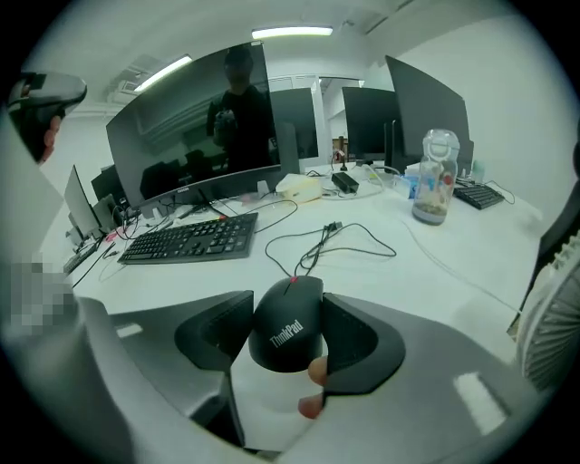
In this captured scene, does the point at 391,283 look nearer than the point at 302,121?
Yes

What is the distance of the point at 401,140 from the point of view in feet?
1.371

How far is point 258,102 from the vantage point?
0.260 m

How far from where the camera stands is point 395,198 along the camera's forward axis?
1.094 feet

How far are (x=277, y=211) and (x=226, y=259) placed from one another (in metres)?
0.188

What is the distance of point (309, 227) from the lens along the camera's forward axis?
271 millimetres

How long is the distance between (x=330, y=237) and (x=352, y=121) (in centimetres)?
69.3

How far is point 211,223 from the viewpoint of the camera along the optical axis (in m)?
0.290

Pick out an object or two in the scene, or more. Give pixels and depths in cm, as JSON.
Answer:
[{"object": "black computer mouse", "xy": [288, 327], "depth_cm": 7.4}, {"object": "keyboard", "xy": [190, 238], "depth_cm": 25.2}]

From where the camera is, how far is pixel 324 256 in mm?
197

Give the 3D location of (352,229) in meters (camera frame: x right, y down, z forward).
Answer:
(0.116, 0.005, 0.245)

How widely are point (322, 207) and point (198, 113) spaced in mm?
418

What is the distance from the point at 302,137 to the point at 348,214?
52.3cm

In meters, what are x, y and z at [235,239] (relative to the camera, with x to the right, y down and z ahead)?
(-0.098, 0.022, 0.232)

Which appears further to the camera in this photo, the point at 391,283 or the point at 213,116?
the point at 213,116

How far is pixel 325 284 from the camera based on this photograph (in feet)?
0.511

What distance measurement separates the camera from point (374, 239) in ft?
0.688
